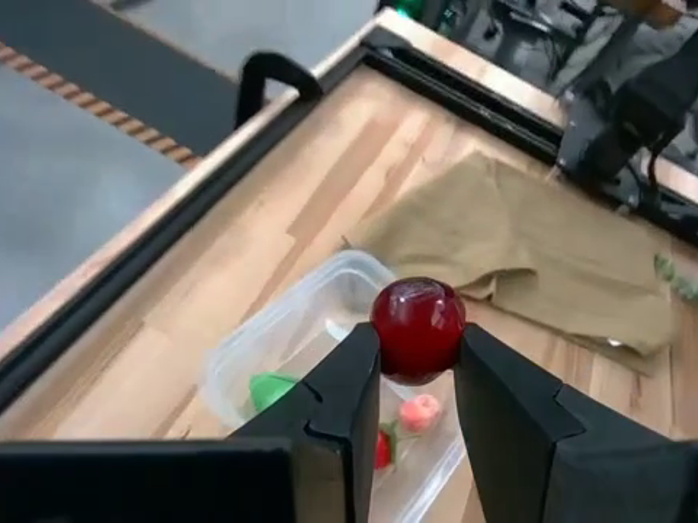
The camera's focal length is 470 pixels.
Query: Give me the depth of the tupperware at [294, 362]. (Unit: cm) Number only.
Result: 39.2
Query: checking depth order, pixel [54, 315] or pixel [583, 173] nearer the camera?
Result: pixel [54, 315]
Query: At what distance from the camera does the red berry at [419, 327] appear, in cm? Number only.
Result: 9.6
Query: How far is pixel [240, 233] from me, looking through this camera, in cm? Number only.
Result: 45.3
